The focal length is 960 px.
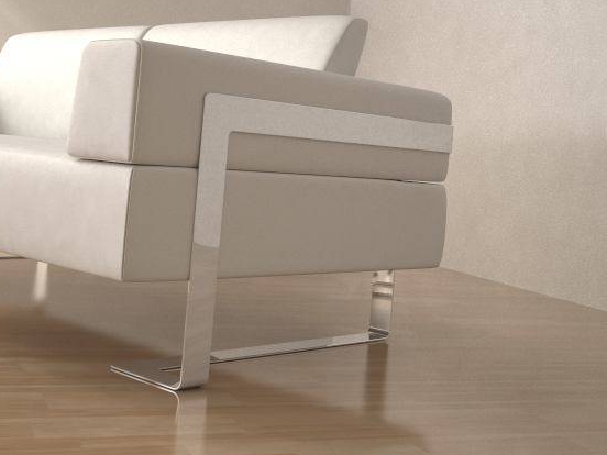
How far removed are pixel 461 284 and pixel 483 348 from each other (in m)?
1.23

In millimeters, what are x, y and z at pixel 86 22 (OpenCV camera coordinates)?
(-1024, -962, 4431)

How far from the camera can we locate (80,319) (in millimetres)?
2213

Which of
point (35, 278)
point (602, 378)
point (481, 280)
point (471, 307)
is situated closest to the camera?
point (602, 378)

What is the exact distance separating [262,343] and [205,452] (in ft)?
2.55

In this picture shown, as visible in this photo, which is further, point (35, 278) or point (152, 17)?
point (152, 17)

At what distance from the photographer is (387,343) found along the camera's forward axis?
225 centimetres

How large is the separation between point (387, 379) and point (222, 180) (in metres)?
0.52

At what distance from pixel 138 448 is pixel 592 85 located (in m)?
2.32

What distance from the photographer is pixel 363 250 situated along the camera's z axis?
1.97 metres

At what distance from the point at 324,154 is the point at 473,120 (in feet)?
6.90

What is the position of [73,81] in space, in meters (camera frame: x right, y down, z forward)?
(-0.66, -0.41, 2.71)

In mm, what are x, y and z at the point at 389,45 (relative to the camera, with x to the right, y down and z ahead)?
(411, -862, 4517)

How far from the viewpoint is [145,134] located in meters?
1.53

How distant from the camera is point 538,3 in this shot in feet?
11.4

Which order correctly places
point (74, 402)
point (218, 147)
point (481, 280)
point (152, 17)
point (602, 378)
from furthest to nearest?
point (152, 17)
point (481, 280)
point (602, 378)
point (218, 147)
point (74, 402)

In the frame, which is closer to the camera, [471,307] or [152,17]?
[471,307]

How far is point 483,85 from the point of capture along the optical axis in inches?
149

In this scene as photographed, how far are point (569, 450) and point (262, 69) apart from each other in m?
0.80

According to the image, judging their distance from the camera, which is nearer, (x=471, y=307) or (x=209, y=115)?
(x=209, y=115)

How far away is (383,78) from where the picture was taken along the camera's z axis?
180 inches

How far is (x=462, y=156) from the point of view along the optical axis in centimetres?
391

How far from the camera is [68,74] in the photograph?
2.73 m
